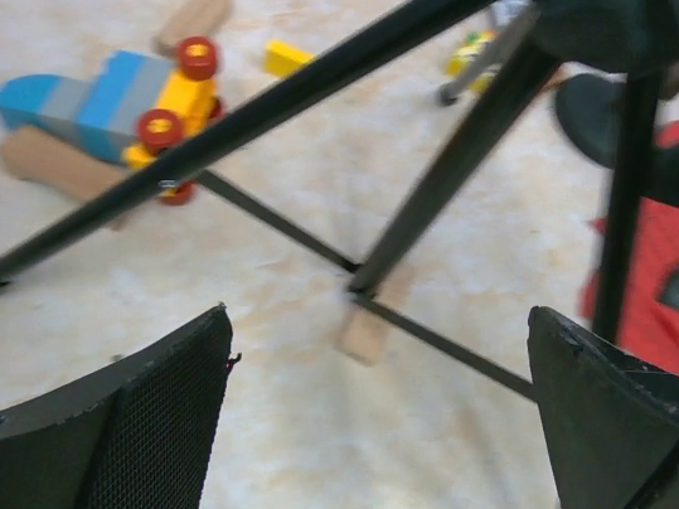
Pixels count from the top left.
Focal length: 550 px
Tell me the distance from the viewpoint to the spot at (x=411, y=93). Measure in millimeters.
Depth: 460 millimeters.
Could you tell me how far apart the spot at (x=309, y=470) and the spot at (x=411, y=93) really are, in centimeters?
They're about 31.0 centimeters apart.
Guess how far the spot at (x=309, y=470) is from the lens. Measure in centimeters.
30.6 centimeters or so.
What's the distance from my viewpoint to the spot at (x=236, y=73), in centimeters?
Its depth is about 42.0 centimeters.
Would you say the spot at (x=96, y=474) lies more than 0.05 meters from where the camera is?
Yes
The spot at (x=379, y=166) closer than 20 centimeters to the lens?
No
